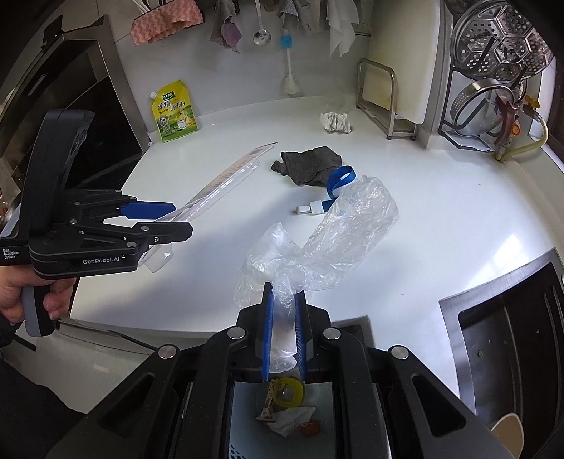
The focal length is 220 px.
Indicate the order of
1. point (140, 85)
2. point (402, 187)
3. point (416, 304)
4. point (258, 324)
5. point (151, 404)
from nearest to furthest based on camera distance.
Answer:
point (151, 404) → point (258, 324) → point (416, 304) → point (402, 187) → point (140, 85)

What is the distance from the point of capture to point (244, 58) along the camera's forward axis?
0.461m

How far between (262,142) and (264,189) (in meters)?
0.170

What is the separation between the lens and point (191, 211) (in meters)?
0.196

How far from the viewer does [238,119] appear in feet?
1.935

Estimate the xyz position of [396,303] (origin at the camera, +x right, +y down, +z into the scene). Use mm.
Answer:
(129, 81, 213)

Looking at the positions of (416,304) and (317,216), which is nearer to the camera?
(416,304)

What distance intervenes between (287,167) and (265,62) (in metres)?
0.371

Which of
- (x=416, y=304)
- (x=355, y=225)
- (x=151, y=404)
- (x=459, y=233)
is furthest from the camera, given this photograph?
(x=459, y=233)

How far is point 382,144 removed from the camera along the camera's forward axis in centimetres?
42.3

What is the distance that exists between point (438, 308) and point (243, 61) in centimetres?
67.8

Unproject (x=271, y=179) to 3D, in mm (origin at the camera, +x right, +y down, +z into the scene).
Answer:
(-18, -87, 375)

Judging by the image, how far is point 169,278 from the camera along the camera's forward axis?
26.8cm

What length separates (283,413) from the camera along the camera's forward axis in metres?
0.355

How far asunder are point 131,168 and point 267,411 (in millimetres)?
729

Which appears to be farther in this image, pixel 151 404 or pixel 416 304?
pixel 416 304

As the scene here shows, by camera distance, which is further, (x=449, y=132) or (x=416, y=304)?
(x=449, y=132)

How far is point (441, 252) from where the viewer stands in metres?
0.243

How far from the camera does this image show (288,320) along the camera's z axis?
0.106 m

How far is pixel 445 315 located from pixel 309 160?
314 millimetres

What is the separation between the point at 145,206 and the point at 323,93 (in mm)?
584

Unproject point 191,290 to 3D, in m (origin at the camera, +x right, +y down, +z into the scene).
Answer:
(-0.115, 0.076, 0.254)

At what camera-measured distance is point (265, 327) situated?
0.080m
